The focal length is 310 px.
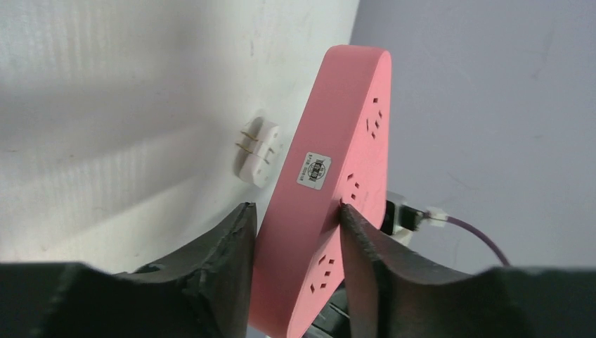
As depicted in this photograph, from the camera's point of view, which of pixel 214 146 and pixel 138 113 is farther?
pixel 214 146

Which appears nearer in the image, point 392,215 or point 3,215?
point 3,215

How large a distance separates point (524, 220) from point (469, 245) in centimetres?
9.6

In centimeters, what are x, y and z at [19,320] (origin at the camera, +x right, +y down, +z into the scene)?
(-2.8, 1.5, 3.0)

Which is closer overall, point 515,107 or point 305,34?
point 305,34

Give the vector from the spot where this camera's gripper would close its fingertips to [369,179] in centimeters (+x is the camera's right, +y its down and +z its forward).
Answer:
(4.0, -1.4, 2.8)

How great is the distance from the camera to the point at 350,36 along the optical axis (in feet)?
1.62

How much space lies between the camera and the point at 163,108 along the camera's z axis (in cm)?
19.2

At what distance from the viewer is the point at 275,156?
13.21 inches

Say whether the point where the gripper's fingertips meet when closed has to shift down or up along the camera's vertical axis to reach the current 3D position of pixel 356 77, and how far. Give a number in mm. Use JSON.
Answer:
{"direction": "up", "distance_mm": 60}

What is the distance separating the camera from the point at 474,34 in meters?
0.45

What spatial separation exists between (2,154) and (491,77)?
0.55 m

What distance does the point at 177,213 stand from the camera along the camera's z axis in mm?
243

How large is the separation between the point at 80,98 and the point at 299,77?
26.0 cm

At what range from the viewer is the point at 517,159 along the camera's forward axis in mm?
481

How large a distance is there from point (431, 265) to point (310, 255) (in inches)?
2.31

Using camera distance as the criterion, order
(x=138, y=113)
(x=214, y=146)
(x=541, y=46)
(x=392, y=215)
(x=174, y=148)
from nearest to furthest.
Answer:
(x=138, y=113) → (x=174, y=148) → (x=214, y=146) → (x=392, y=215) → (x=541, y=46)

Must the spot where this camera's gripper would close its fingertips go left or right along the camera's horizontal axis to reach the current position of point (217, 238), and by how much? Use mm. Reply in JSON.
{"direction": "left", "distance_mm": 25}

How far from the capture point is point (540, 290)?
0.03 metres

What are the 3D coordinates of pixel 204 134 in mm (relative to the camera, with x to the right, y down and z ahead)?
(-77, -29, 241)

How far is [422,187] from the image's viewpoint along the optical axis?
0.54 meters

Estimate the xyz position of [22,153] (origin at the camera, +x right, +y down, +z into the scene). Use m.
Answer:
(-0.119, -0.008, 0.128)

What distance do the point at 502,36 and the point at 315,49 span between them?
0.29 meters

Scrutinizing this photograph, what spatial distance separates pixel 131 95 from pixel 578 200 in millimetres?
607

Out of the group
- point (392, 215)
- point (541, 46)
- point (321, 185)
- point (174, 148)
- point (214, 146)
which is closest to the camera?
point (321, 185)

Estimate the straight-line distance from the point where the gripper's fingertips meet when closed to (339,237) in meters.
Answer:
0.03

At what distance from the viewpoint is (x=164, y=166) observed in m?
0.21
